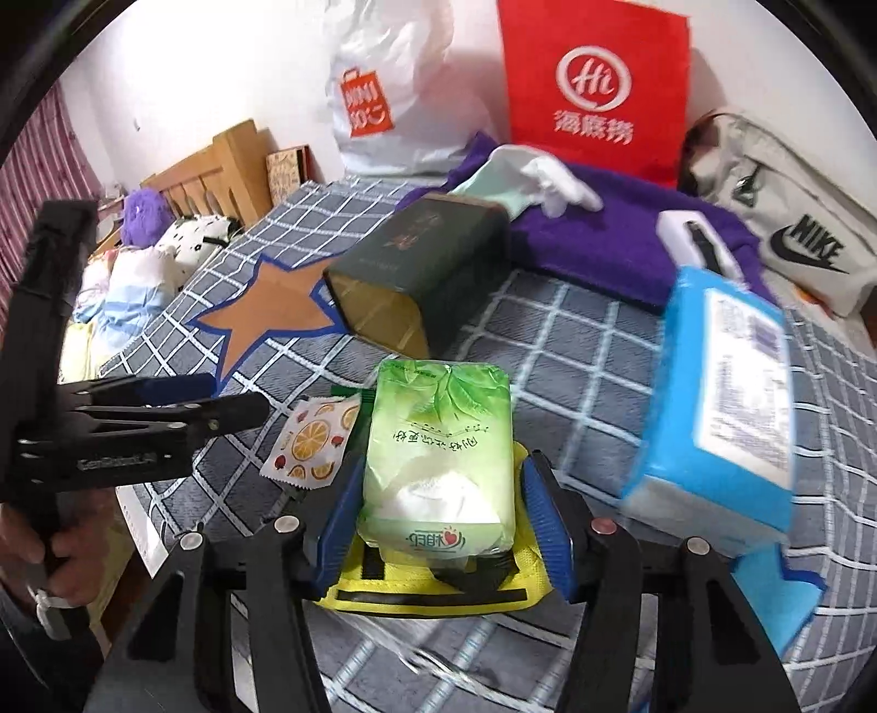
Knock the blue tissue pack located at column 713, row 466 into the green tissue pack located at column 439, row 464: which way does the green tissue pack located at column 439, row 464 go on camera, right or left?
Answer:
left
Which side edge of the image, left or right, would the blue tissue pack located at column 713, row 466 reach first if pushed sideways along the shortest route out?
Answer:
right
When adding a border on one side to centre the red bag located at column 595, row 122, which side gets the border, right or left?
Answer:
right
